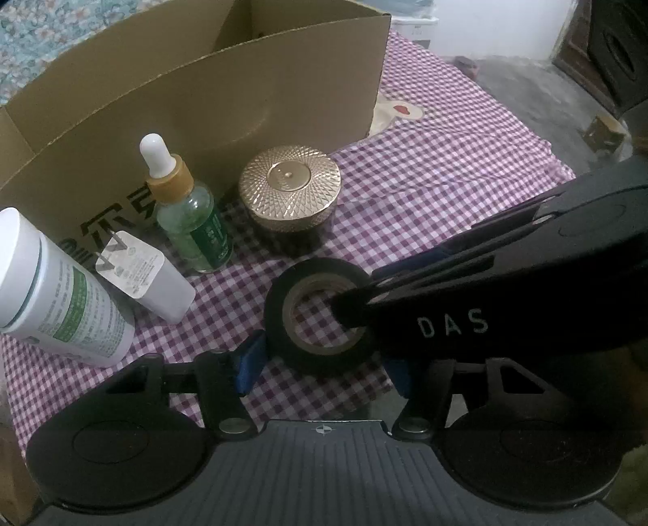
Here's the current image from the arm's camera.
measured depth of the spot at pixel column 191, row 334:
16.0 centimetres
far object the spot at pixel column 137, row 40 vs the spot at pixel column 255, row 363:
the spot at pixel column 137, row 40
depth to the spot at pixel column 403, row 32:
76.1 centimetres
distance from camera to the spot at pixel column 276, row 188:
15.3 centimetres
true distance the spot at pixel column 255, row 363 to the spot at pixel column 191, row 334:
6.1 centimetres
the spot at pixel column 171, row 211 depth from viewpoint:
12.6 centimetres
